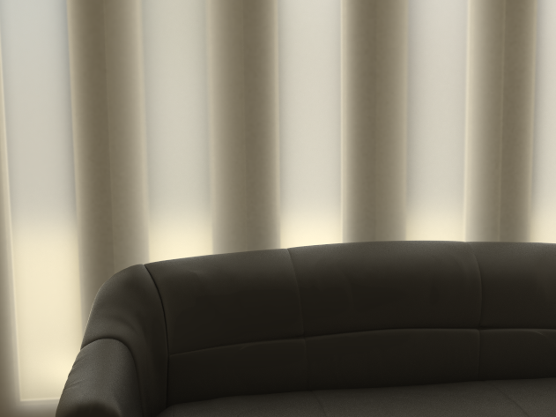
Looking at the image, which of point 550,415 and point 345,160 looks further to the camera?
point 345,160

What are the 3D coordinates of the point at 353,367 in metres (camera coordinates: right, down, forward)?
(0.28, 0.59, 2.92)

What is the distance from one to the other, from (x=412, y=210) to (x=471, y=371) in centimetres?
72

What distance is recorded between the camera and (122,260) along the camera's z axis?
10.5 ft

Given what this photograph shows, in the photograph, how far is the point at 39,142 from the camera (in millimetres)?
3094

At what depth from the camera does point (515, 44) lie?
10.8 feet

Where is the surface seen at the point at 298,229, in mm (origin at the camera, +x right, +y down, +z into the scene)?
(85, 88, 3285)

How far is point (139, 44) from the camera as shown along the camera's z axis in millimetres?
3091

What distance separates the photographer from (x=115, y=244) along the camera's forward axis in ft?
10.5

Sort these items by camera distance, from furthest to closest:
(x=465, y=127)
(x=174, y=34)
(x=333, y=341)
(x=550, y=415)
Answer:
(x=465, y=127) > (x=174, y=34) > (x=333, y=341) > (x=550, y=415)

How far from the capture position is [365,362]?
2925 mm

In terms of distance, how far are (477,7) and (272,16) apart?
856mm

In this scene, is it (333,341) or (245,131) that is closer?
(333,341)

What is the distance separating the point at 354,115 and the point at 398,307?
826mm

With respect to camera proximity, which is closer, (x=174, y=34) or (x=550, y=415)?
(x=550, y=415)

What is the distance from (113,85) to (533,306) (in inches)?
72.9

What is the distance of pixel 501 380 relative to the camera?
2938 mm

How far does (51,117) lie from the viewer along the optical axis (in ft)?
10.1

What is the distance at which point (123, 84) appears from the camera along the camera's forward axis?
311 centimetres

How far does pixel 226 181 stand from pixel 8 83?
945 mm

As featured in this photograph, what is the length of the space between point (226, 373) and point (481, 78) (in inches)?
63.4

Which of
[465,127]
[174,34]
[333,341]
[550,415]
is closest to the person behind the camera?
[550,415]

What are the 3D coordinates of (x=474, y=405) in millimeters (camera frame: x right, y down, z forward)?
(658, 661, 2641)
